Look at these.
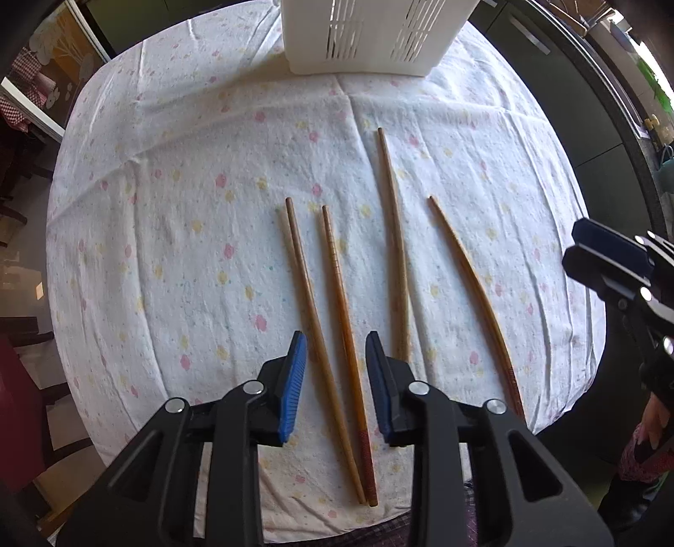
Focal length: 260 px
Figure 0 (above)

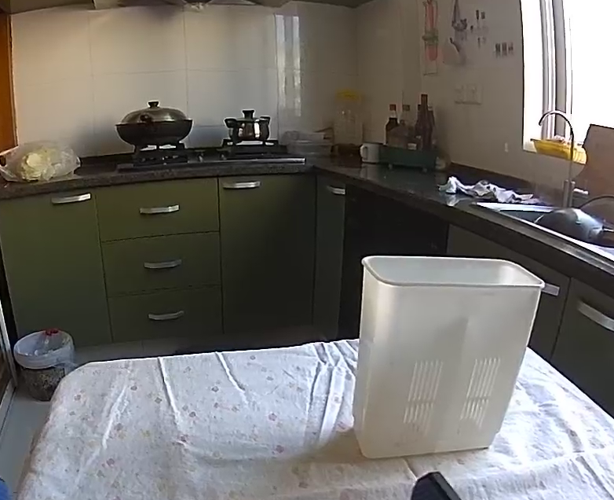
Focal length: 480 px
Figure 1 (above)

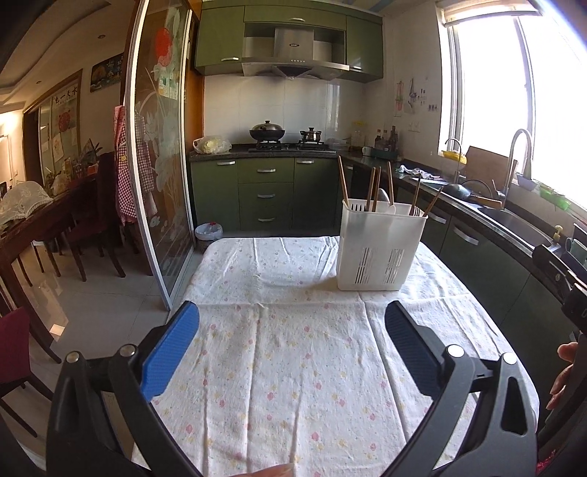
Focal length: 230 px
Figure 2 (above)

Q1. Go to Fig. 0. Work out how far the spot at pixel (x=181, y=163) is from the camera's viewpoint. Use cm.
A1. The spot at pixel (x=181, y=163) has a depth from the camera of 15.5cm.

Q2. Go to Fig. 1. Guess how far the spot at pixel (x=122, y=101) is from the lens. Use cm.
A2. The depth at the spot at pixel (x=122, y=101) is 215.3cm.

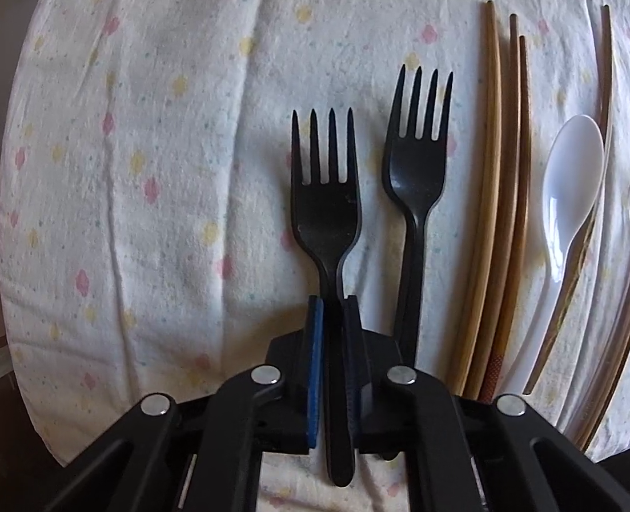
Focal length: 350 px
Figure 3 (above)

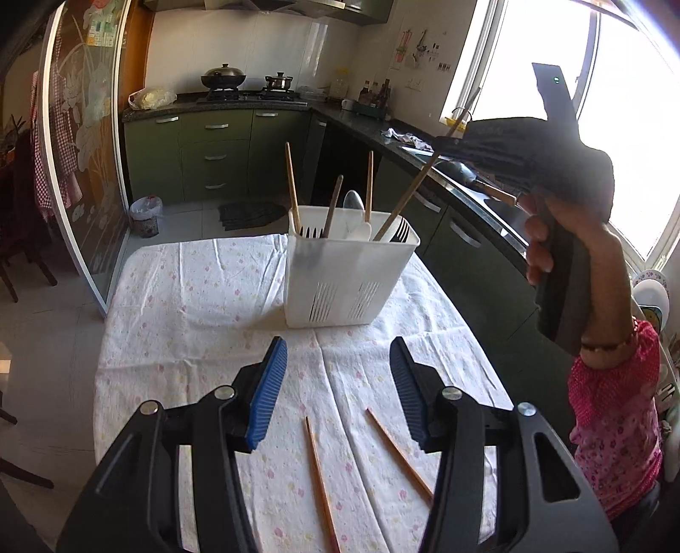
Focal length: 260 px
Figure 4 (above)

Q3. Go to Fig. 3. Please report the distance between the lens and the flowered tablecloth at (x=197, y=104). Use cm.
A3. The distance between the lens and the flowered tablecloth at (x=197, y=104) is 12.4cm.

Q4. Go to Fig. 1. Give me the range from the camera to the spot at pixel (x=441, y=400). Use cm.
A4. From the lens, the spot at pixel (x=441, y=400) is about 37.1cm away.

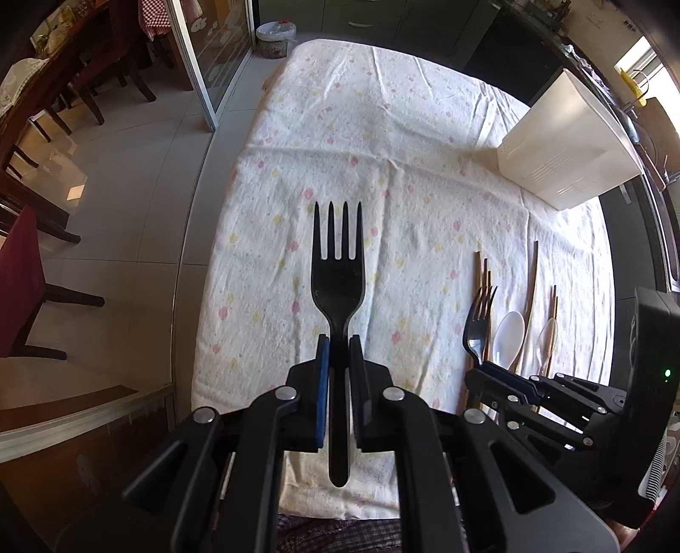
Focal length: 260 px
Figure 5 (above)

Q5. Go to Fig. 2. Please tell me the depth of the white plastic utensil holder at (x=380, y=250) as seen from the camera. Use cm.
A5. The distance from the camera to the white plastic utensil holder at (x=380, y=250) is 35.9cm.

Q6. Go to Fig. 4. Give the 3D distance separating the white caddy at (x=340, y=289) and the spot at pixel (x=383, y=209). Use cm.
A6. The 3D distance between the white caddy at (x=340, y=289) and the spot at pixel (x=383, y=209) comes to 81.8cm.

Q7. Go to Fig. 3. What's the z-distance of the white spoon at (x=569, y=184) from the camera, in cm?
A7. The depth of the white spoon at (x=569, y=184) is 12.9cm.

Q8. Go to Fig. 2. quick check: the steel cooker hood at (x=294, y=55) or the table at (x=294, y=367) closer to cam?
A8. Looking at the steel cooker hood at (x=294, y=55) and the table at (x=294, y=367), what sits nearer the lens is the table.

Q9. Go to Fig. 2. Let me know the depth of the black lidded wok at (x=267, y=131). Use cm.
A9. Along the camera's viewing axis, the black lidded wok at (x=267, y=131) is 180.6cm out.

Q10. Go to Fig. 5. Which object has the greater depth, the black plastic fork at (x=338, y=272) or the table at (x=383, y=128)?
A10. Comparing the black plastic fork at (x=338, y=272) with the table at (x=383, y=128), the object at greater depth is the table.

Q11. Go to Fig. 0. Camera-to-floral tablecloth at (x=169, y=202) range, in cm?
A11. The camera is separated from the floral tablecloth at (x=169, y=202) by 15.2cm.

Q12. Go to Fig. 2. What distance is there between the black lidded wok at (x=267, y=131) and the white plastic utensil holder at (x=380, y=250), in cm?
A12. Measured point to point, the black lidded wok at (x=267, y=131) and the white plastic utensil holder at (x=380, y=250) are 178.0cm apart.

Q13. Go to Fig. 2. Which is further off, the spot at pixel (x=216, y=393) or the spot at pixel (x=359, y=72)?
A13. Comparing the spot at pixel (x=216, y=393) with the spot at pixel (x=359, y=72), the object at greater depth is the spot at pixel (x=359, y=72).

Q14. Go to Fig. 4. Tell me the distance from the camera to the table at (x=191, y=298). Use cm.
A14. The camera is separated from the table at (x=191, y=298) by 35.1cm.

